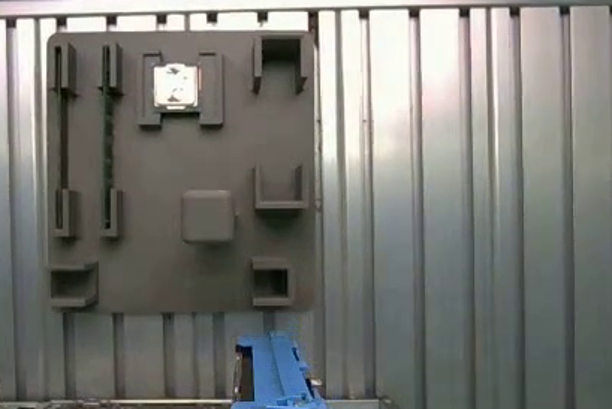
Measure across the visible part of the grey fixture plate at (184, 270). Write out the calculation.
Real span ~ 22.1 cm
Opposite edges: (178, 28), (182, 312)
Span in pixels = sqrt((182 - 178)**2 + (312 - 28)**2) = 284 px
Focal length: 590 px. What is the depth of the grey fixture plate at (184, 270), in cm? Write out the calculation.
Depth = focal length * real span / span in pixels = 590 * 22.1 / 284 = 45.9 cm
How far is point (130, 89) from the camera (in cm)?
45.6
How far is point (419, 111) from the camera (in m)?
0.468
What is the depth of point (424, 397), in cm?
46.9
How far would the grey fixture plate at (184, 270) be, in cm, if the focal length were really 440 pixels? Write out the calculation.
Depth = focal length * real span / span in pixels = 440 * 22.1 / 284 = 34.2 cm
